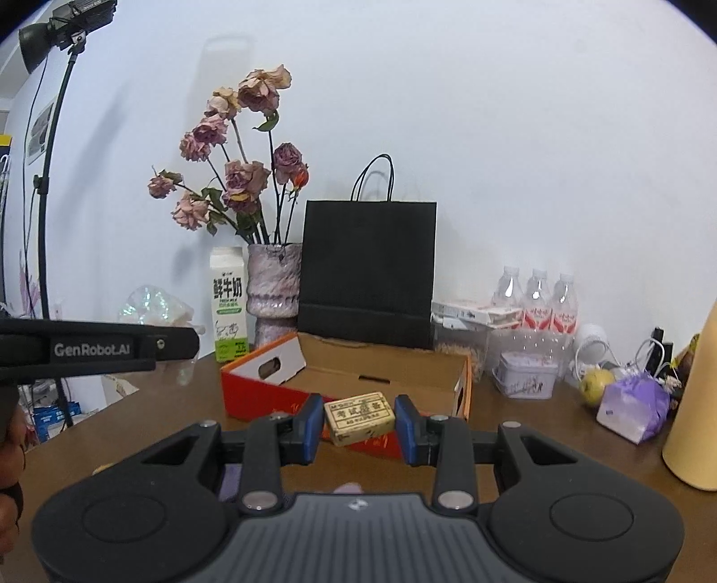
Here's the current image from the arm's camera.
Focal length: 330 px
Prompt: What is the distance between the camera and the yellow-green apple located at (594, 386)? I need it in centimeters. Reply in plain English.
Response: The camera is separated from the yellow-green apple located at (594, 386) by 46.1 cm.

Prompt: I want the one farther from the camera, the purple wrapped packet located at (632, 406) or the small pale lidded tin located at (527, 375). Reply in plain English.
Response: Given the purple wrapped packet located at (632, 406) and the small pale lidded tin located at (527, 375), the farther one from the lens is the small pale lidded tin.

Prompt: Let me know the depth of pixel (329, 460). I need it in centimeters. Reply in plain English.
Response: Looking through the camera, pixel (329, 460) is about 36.6 cm away.

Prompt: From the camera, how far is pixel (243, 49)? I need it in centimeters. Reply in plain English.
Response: Looking through the camera, pixel (243, 49) is about 64.9 cm away.

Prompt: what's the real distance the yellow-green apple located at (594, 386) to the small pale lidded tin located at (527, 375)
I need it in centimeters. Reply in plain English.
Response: The real-world distance between the yellow-green apple located at (594, 386) and the small pale lidded tin located at (527, 375) is approximately 12.9 cm.

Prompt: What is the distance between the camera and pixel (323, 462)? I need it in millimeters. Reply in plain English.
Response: Seen from the camera, pixel (323, 462) lies at a depth of 361 mm.

